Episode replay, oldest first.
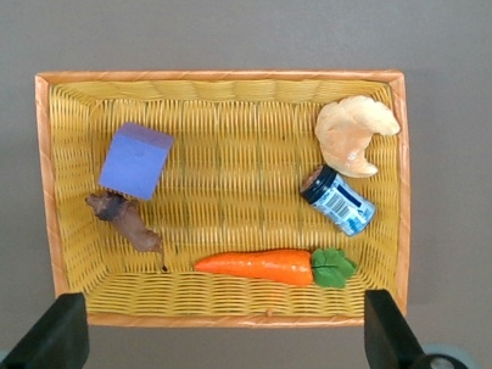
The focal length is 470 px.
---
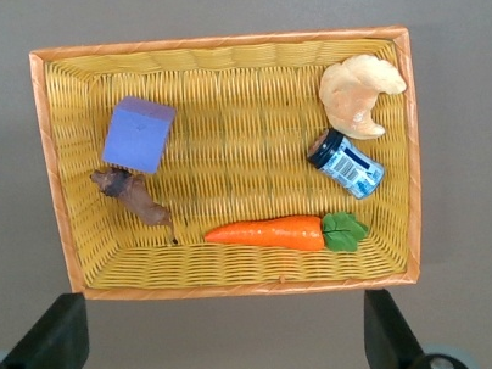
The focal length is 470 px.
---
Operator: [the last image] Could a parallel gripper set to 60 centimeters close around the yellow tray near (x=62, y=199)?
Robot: Yes
